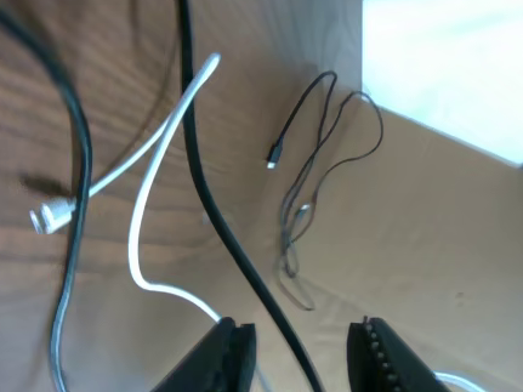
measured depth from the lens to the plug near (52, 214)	168 mm
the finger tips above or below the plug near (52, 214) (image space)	below
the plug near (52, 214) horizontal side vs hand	left
